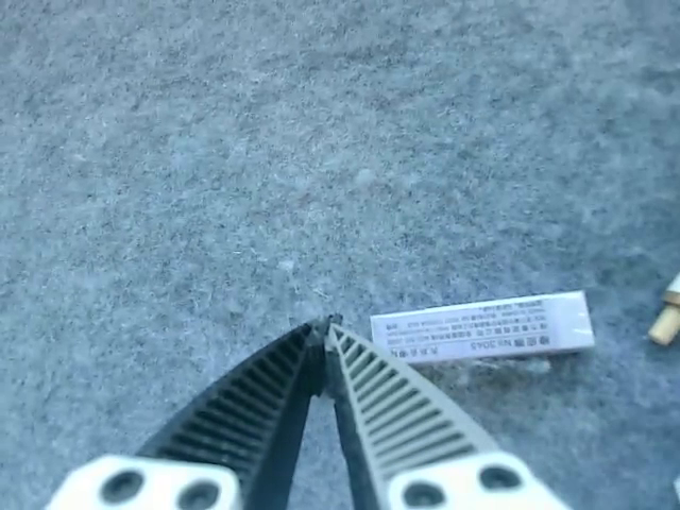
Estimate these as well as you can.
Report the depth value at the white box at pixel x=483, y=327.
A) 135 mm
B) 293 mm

A) 135 mm

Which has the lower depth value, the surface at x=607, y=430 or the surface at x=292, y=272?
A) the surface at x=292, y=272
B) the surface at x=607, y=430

B) the surface at x=607, y=430

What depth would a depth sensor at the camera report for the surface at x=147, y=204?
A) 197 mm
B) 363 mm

A) 197 mm

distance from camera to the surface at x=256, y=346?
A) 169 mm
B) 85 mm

A) 169 mm

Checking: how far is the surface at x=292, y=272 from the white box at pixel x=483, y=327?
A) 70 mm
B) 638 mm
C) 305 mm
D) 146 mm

A) 70 mm

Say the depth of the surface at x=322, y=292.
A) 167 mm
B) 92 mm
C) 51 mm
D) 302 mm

A) 167 mm

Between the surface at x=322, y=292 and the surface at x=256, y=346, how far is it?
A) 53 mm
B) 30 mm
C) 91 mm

B) 30 mm

